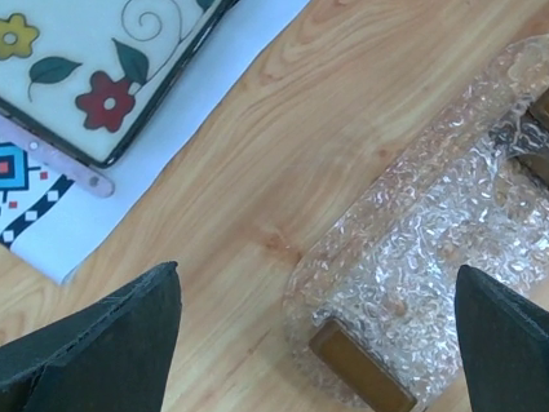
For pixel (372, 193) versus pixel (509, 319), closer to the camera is pixel (509, 319).
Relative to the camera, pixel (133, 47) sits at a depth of 14.7 in.
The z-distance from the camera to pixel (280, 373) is 13.9 in.
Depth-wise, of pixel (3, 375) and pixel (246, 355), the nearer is pixel (3, 375).
